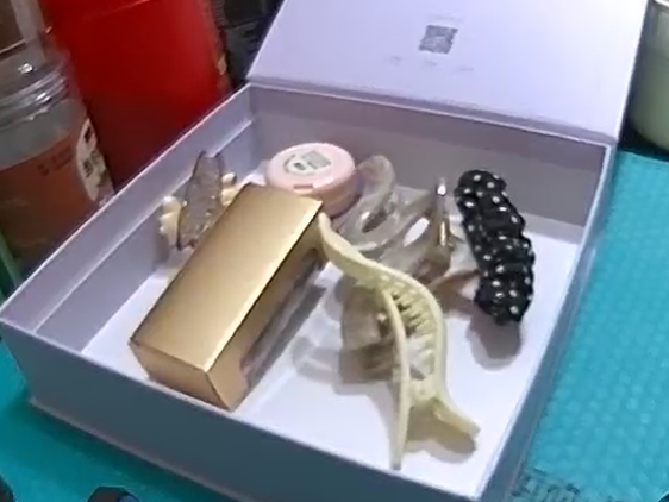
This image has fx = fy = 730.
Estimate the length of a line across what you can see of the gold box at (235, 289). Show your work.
Real size ≈ 5.2 cm
Edges: (188, 259), (285, 321)
Apparent size = √((285 - 188)² + (321 - 259)²) = 115 px
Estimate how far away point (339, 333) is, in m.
0.344
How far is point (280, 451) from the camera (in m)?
0.243
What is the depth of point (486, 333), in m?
0.341
